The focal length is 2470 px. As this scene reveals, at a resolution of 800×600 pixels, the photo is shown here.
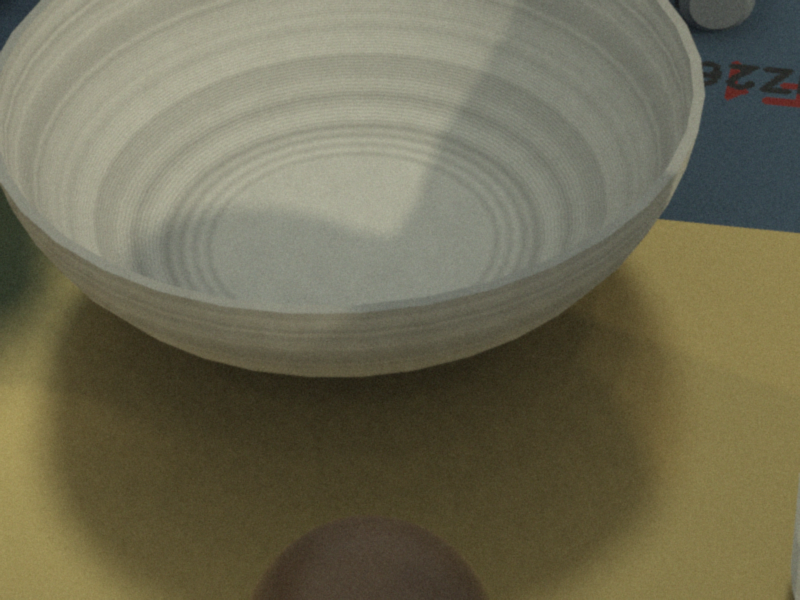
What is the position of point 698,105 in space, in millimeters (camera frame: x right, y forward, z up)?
(78, 643, 51)

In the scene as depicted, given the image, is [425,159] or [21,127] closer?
[21,127]

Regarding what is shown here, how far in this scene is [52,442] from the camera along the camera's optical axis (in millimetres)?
639

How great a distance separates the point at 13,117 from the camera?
669mm

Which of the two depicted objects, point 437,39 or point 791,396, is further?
point 437,39

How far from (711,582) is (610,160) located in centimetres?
14.3

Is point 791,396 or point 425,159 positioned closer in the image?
point 791,396

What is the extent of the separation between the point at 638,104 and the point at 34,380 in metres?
0.183

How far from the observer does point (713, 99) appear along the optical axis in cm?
74.6

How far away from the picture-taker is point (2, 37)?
0.784 m

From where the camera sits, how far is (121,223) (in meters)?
0.687

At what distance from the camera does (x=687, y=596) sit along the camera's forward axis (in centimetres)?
59.1

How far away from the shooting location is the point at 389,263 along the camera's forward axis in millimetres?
684

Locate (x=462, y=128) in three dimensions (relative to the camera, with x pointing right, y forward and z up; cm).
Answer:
(1.8, 72.4, 5.0)

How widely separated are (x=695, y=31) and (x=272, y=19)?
0.136 m

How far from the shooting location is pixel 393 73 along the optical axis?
73.5 cm

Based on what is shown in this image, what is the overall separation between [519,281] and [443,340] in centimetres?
2.5

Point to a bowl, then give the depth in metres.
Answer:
(344, 166), 0.719 metres
